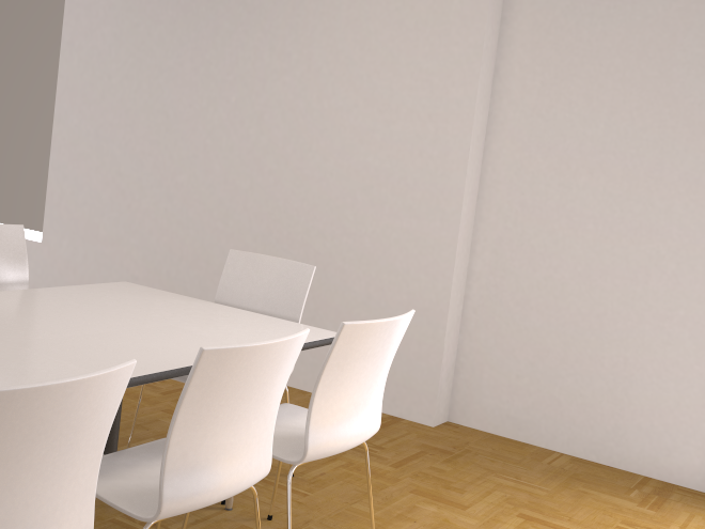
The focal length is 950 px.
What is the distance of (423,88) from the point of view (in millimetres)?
5172

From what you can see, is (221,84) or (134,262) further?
(134,262)

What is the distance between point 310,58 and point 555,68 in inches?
57.4

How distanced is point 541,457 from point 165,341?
2.42m

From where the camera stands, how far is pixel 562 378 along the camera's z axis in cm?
503

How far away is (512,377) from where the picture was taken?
5.17m

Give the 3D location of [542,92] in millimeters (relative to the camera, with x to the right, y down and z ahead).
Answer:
(1011, -917, 5013)

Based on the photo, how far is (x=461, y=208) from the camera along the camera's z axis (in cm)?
509

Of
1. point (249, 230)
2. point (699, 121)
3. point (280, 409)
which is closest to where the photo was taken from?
point (280, 409)

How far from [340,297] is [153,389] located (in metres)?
1.17

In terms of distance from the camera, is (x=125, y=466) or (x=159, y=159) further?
(x=159, y=159)

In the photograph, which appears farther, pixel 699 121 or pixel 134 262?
pixel 134 262

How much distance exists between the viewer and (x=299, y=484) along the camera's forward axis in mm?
4110

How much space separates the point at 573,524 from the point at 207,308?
5.86 feet

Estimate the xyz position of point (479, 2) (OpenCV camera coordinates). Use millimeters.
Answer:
(674, -1393, 4984)

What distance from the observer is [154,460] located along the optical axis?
2.81 metres

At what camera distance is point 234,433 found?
258cm

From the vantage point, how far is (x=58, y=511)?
2.09m

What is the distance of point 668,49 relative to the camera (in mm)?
4671

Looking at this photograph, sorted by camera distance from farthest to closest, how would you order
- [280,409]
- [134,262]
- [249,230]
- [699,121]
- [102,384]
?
[134,262]
[249,230]
[699,121]
[280,409]
[102,384]

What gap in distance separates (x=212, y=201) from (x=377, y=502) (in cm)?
259

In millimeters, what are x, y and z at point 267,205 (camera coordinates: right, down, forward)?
(-516, -358, 5747)

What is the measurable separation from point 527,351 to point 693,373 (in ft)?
2.83
